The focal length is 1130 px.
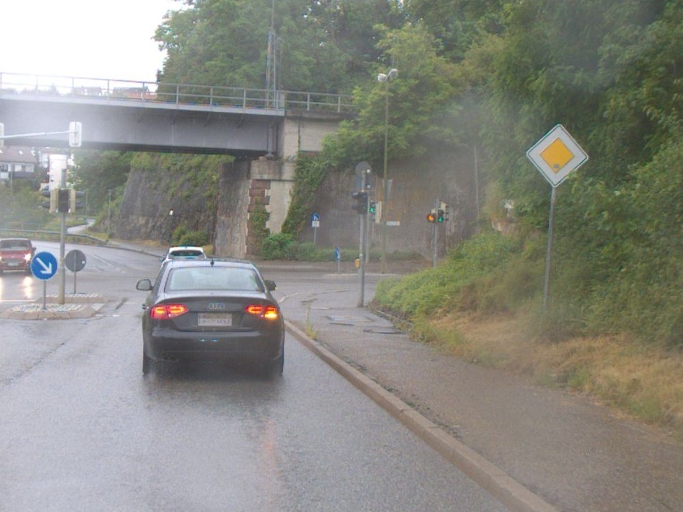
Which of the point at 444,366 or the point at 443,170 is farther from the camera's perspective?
the point at 443,170

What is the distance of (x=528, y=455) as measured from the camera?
847 cm

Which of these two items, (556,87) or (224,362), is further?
(556,87)

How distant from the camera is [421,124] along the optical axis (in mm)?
59739

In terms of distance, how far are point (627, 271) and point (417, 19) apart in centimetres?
946

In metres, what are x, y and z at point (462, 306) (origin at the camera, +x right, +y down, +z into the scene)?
(2.25, 0.91, 21.57)

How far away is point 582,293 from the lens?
1646cm

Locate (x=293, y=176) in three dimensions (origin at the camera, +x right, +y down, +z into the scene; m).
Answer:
(-2.76, -4.33, 64.53)

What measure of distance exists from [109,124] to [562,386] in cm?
5164

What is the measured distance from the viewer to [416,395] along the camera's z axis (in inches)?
462

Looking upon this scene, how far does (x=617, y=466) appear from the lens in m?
8.19

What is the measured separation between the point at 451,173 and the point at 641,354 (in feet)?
158

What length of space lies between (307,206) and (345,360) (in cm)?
4886

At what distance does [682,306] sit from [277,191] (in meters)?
52.7

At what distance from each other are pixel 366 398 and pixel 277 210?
52.5 m

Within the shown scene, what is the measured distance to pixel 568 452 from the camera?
8.62m

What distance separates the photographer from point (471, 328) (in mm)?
19043

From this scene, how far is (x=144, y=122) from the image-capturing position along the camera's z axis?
62.7 metres

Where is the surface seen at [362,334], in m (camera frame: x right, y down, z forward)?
(0.36, 1.33, 20.18)

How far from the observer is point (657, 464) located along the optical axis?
847 centimetres

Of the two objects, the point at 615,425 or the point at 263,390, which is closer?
the point at 615,425

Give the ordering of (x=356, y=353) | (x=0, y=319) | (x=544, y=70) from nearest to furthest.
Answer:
(x=356, y=353)
(x=544, y=70)
(x=0, y=319)

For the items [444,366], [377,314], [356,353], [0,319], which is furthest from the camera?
[377,314]
